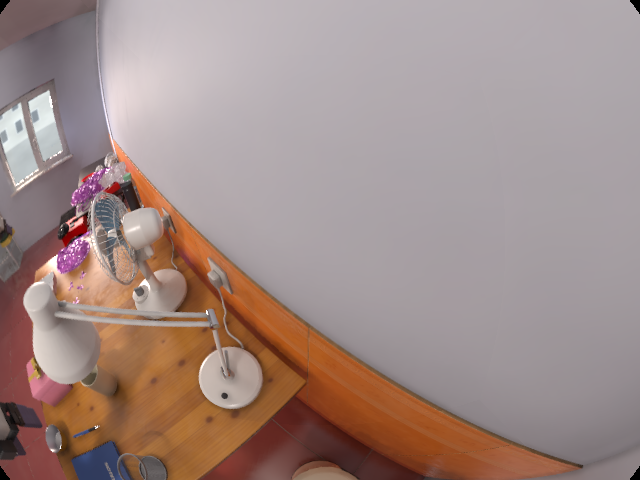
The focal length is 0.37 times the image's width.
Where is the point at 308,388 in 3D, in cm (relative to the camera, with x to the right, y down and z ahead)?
(-3.8, 48.4, 66.5)

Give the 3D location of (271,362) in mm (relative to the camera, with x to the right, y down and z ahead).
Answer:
(-125, 316, 545)

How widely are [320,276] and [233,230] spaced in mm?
198

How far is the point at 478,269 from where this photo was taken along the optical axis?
0.150 metres

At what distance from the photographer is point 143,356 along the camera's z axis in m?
0.491

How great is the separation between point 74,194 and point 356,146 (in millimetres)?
2096

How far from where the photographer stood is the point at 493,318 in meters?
0.156

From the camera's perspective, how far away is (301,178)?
22.6 cm

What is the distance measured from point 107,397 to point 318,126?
2.703 ft

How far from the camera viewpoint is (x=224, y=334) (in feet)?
1.942

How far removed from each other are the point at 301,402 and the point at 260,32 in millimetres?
1235

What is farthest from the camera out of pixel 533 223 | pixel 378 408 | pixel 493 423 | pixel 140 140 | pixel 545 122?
pixel 140 140

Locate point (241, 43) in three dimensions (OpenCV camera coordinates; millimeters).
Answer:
(-82, -204, 176)

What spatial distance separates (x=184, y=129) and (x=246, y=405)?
609mm

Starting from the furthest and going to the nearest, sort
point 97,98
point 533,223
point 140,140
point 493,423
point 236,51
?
point 97,98
point 140,140
point 493,423
point 236,51
point 533,223

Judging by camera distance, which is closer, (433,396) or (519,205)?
(519,205)

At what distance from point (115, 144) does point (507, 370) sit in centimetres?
269.8

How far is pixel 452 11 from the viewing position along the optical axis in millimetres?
73

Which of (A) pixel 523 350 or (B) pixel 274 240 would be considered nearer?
(A) pixel 523 350

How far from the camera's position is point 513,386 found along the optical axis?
0.164 metres

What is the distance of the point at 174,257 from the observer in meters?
0.798

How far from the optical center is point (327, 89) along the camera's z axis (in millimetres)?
157

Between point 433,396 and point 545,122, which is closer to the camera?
point 545,122
